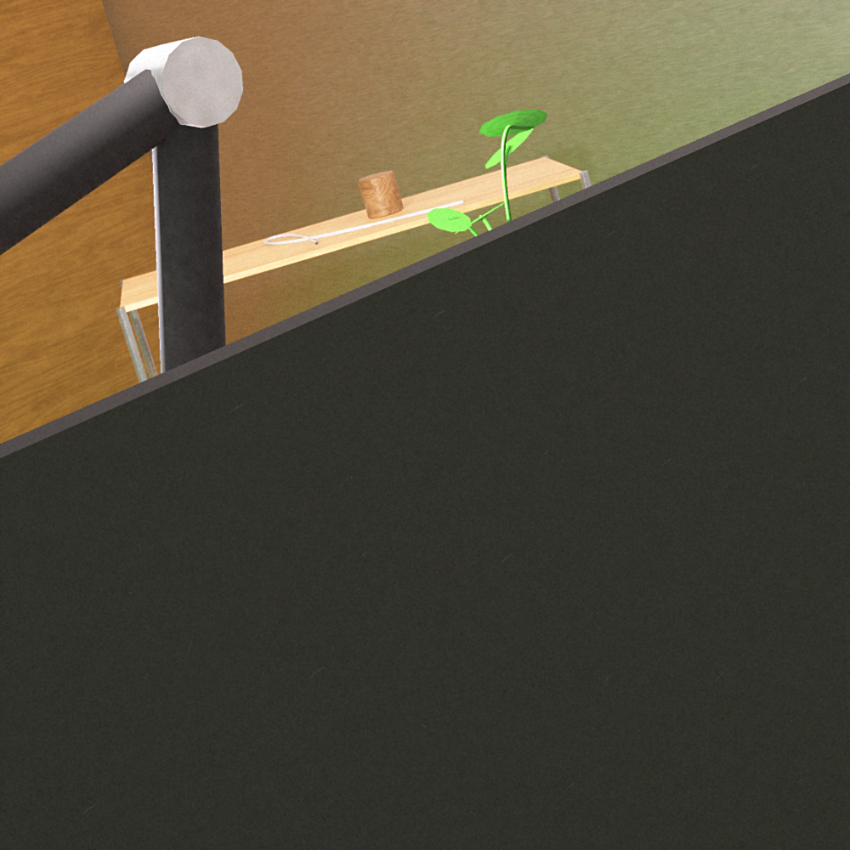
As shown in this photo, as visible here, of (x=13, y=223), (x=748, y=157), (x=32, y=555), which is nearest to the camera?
(x=32, y=555)

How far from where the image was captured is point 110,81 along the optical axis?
5.61 m

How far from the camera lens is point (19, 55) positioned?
5.35 metres

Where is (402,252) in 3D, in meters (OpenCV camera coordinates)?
(-0.063, -0.485, 5.270)

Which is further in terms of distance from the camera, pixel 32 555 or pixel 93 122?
pixel 93 122

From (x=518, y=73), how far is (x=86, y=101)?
1.42 meters

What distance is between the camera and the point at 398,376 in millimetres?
721

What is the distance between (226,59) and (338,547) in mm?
710

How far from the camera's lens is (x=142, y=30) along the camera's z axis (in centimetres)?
554.4

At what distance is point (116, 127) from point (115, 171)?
3.1cm

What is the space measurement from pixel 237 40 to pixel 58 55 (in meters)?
0.54

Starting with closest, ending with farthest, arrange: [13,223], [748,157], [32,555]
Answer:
[32,555] → [748,157] → [13,223]

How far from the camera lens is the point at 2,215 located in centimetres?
123.7

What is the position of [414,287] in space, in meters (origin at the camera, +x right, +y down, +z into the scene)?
(-0.004, -0.053, 0.726)

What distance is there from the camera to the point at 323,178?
5343 mm

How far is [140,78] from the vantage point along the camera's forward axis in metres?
1.32

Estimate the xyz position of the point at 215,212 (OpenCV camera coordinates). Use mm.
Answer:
(-151, -153, 1353)

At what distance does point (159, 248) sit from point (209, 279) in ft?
0.14

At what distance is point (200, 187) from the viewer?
1.34m

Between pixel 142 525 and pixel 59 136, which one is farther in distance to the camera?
pixel 59 136

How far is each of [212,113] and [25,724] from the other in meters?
0.79

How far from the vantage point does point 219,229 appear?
1.36 meters
